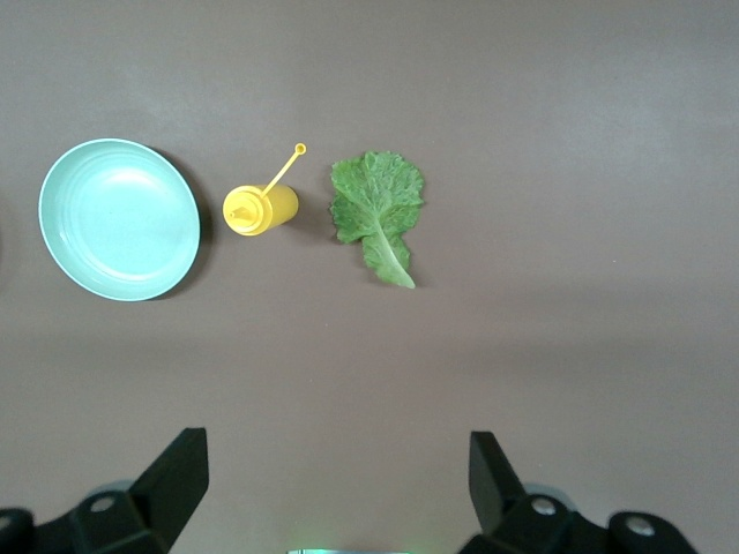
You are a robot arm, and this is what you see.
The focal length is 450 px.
If you cut the photo in half but wanted to keep the mint green plate near (x=119, y=219), which half would you throw away, left or right?
right

Suppose the photo fades out column by column, beginning on the left. Is the mint green plate near (x=119, y=219) gone before the middle of the picture?
yes

